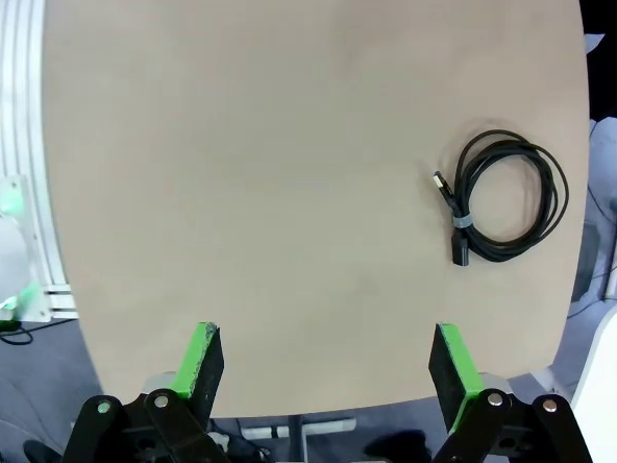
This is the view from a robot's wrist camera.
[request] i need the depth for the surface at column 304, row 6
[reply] It's 29.8 centimetres away.
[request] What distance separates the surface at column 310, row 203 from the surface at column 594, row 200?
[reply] The distance is about 160.2 centimetres.
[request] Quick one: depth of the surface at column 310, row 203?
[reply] The surface at column 310, row 203 sits about 34.6 centimetres away.
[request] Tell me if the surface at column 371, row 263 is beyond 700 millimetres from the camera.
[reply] No
